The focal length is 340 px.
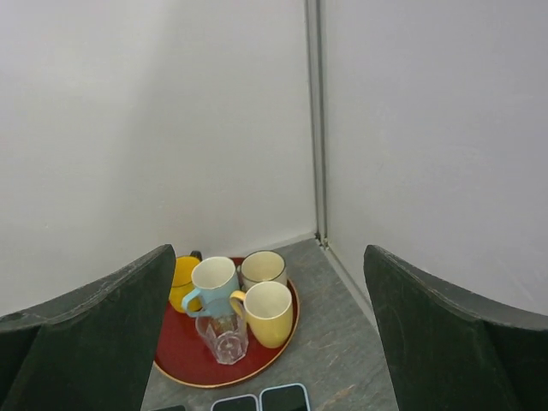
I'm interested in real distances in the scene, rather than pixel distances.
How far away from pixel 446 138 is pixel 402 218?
0.526 feet

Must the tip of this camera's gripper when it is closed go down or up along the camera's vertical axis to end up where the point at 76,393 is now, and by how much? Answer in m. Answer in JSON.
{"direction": "down", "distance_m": 0.022}

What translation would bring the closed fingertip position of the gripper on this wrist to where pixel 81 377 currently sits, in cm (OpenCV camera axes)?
(-4.2, 1.9, -7.2)

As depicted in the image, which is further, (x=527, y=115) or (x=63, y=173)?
(x=63, y=173)

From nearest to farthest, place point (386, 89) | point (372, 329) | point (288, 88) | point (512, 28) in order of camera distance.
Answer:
point (512, 28) → point (386, 89) → point (372, 329) → point (288, 88)

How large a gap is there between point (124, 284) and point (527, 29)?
357 millimetres

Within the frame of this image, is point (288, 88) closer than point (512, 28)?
No

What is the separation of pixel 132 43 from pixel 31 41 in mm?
146

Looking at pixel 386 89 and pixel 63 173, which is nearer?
pixel 386 89

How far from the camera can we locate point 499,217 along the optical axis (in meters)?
0.347

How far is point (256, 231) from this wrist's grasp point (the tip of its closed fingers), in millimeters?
685

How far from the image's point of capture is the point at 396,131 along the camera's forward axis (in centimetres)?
48.0

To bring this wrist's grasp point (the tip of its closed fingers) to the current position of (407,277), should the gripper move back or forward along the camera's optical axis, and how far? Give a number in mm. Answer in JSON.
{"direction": "back", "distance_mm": 45}

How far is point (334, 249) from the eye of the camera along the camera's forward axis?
81.6 cm

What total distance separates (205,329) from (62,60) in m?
0.516

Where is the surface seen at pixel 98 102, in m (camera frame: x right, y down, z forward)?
(-0.306, -0.182, 0.582)

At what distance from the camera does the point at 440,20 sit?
0.359 m

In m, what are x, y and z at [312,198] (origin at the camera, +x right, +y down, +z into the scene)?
(0.098, -0.020, 0.834)

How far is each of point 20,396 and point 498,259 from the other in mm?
420

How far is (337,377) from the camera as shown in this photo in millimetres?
548

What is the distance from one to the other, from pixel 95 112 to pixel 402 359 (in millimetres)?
637

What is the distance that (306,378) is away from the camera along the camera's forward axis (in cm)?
55.4

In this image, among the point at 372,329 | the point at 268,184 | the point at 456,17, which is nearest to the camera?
the point at 456,17

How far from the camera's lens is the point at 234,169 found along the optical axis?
28.72 inches

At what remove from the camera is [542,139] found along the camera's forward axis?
11.28 inches

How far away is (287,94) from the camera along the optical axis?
68.0 centimetres

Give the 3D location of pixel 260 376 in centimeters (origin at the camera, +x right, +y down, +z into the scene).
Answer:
(-2.0, 28.8, 56.3)
